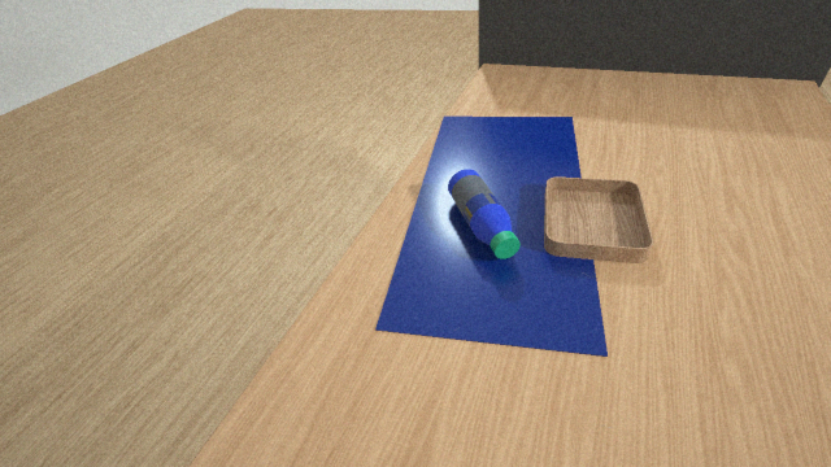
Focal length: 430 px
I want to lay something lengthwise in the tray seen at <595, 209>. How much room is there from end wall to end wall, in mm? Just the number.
125
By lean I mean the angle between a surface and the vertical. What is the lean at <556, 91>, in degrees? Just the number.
90
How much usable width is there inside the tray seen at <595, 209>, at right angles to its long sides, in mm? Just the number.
108
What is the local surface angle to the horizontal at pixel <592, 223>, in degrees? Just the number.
0
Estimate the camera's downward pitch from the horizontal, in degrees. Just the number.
41
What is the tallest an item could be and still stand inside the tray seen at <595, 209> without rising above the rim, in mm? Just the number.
19
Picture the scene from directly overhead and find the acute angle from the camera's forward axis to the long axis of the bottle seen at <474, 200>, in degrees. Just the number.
11
